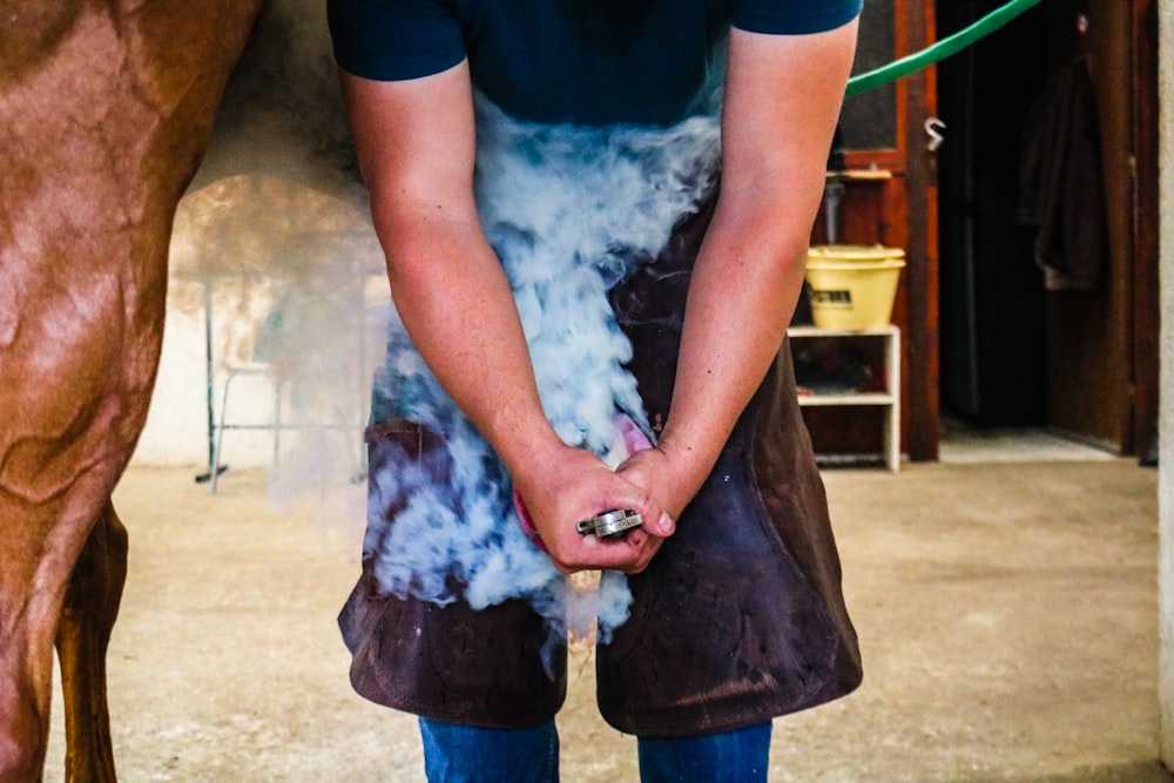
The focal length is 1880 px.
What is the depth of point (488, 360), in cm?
167.8
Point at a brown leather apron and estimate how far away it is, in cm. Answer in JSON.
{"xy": [687, 602], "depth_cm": 186.1}
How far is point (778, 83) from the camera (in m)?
1.713
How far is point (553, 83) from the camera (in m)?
1.776
